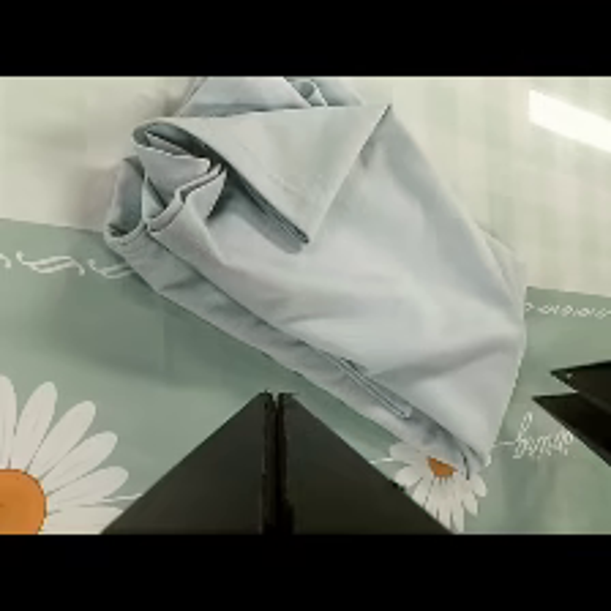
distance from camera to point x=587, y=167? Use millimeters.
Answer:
Roughly 668 millimeters from the viewpoint.
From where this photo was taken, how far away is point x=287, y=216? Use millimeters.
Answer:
I'd estimate 369 millimeters.
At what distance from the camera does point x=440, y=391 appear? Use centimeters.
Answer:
Close to 44.1 centimeters.
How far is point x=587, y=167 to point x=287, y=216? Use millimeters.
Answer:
Looks like 440 millimeters.
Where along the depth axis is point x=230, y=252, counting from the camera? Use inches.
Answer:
The camera is 13.9 inches from point x=230, y=252.
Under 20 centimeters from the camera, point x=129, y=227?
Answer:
No
